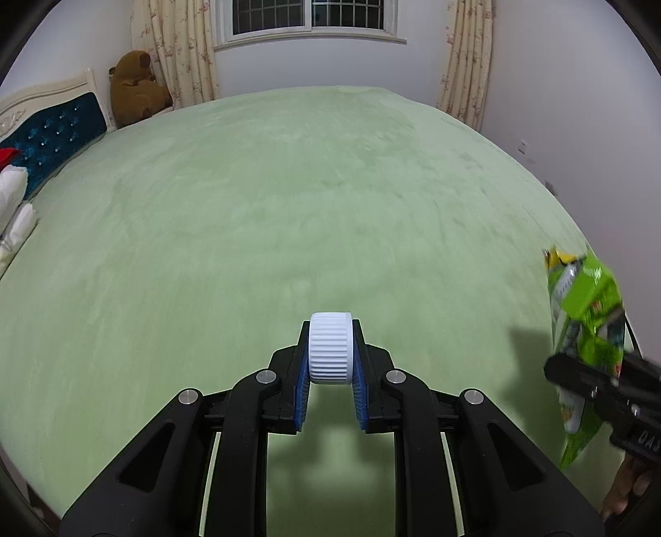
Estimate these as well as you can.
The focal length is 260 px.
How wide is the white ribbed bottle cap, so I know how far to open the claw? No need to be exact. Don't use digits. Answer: two centimetres
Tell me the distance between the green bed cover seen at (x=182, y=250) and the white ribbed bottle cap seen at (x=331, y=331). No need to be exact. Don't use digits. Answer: twenty-four centimetres
